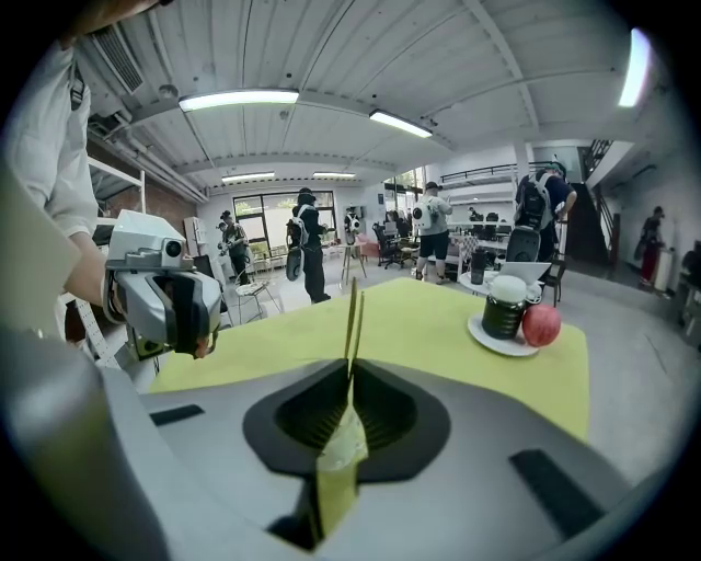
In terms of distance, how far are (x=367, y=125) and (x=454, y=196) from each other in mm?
2110

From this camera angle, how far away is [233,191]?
3.755 m

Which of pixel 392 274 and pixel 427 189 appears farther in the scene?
pixel 392 274

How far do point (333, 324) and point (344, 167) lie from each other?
14.015ft

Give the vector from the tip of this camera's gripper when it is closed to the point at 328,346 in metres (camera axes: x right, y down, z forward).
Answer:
(-0.036, 0.078, 0.193)

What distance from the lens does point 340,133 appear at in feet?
7.615

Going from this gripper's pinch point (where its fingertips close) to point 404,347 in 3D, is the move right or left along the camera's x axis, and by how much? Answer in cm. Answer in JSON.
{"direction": "right", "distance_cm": 10.2}

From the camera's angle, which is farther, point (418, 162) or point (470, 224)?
point (418, 162)

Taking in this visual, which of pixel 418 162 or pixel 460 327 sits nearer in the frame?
pixel 460 327

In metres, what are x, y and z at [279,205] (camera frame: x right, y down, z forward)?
(-2.031, -2.085, 4.301)

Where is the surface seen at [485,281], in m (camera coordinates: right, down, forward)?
(0.735, 0.016, 0.755)

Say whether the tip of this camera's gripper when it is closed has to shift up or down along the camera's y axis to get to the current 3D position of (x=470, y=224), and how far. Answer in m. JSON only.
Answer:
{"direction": "up", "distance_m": 1.090}

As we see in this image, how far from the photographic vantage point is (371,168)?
3666 millimetres

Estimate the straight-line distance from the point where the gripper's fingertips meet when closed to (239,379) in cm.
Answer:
24.4

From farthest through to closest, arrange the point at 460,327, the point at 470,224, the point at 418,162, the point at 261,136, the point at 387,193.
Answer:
the point at 387,193
the point at 418,162
the point at 470,224
the point at 261,136
the point at 460,327

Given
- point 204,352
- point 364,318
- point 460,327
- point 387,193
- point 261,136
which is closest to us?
point 204,352

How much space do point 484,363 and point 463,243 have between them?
8.688ft

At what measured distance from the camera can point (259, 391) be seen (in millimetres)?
56

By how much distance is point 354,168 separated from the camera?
3.680 meters

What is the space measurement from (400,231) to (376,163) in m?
1.837

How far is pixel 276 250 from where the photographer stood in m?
4.508

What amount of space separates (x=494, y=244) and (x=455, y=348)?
129.54 inches

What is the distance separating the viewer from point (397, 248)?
11.490 ft

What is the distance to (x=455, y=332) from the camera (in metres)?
0.283

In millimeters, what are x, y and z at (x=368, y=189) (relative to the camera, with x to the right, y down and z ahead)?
(501, -2523, 4328)

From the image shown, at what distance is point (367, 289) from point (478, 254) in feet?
2.123

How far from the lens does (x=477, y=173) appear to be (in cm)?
284.3
